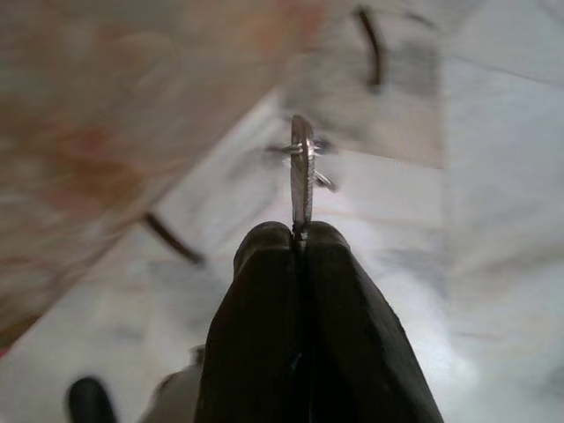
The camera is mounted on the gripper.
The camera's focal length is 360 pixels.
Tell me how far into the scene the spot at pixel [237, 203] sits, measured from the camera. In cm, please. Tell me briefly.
Maybe 68.8 centimetres.
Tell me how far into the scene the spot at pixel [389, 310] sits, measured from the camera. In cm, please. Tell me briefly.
Maybe 6.8 centimetres.
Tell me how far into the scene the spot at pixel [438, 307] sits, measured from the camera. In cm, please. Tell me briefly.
Maybe 67.4 centimetres.
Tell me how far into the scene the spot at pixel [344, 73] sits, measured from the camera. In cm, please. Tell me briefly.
Maybe 77.9 centimetres.
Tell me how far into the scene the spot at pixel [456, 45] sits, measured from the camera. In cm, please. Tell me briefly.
Maybe 83.8 centimetres.
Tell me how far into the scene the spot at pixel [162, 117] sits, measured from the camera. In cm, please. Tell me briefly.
Maybe 29.8 centimetres.
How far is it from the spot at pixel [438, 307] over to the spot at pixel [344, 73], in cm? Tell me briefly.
That's roughly 52.9 centimetres.
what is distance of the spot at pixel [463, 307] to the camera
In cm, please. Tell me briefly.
67.7 centimetres or so.
